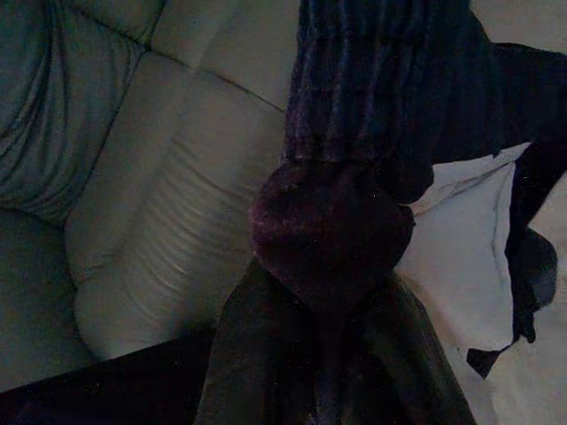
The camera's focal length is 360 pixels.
Q1. I wonder if the spot at pixel (27,50) is further away from the camera than the spot at pixel (449,189).
A1. Yes

Q2. I wonder if the spot at pixel (177,173) is further away from the camera than the spot at pixel (330,410).
A2. Yes

Q3. is the camera less than 3 cm away from the spot at pixel (328,117)
A3. No

Q4. Tell me how far into the scene the spot at pixel (395,169) sits, measured from the camera. Give it in cm. Tell me briefly.
A4. Estimated at 7.1 cm.

